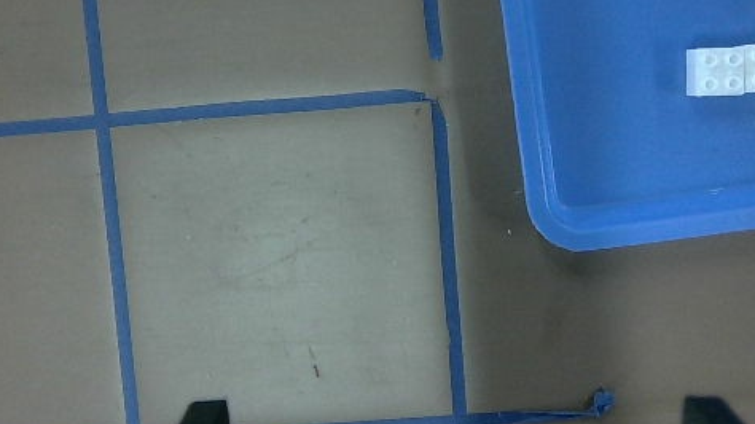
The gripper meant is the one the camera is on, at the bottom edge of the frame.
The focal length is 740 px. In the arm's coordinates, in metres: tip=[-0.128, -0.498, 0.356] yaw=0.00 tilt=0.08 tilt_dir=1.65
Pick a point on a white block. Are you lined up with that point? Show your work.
White block: pixel (714, 70)
Going straight down, the gripper lands at: (428, 204)
Error right in the image ~ 0.194 m
Error up in the image ~ 0.089 m
Image right, in the arm's axes = (cos(yaw), sin(yaw)) = (cos(0.00), sin(0.00)) = (1.000, 0.000)
Image up, in the arm's axes = (-sin(yaw), cos(yaw)) = (0.000, 1.000)
Move = error right * image right + error up * image up = 0.194 * (1.000, 0.000) + 0.089 * (0.000, 1.000) = (0.194, 0.089) m
Target = tip + move = (-0.128, -0.498) + (0.194, 0.089) = (0.066, -0.409) m
Distance to move = sqrt(0.194**2 + 0.089**2) = 0.213 m
Lined up (within 0.02 m)? 0.213 >= 0.02, so no
